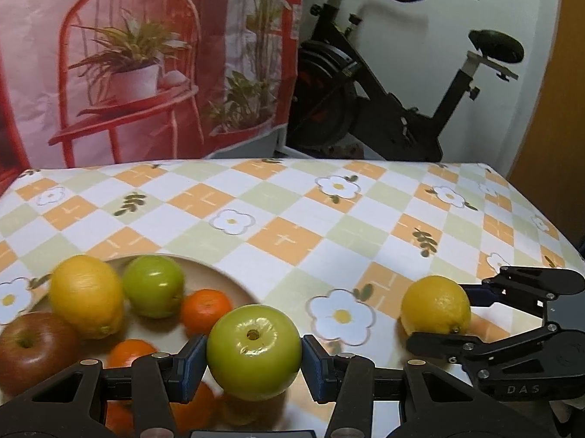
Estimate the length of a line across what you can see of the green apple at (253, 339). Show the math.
Actual size ≈ 4.6 cm
Opposite edges: (253, 304), (253, 402)
Size in pixels = 402 − 304 = 98 px
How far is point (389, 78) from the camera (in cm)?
120.6
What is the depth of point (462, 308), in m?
0.196
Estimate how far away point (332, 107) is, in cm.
121.0
